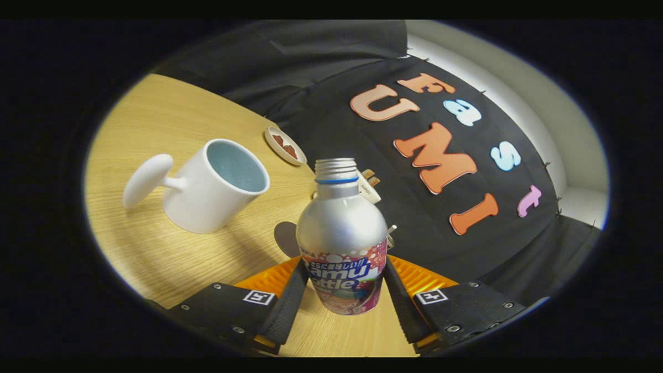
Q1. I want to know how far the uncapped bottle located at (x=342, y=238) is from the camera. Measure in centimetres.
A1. 10.1 cm

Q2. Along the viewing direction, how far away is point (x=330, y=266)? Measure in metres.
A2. 0.105 m

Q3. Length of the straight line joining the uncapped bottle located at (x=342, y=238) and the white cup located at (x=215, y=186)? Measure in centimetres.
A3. 11.3 cm

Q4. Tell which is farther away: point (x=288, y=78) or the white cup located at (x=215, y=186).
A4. point (x=288, y=78)

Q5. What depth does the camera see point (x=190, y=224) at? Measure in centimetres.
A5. 14.8 cm

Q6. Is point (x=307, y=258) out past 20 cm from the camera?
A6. no

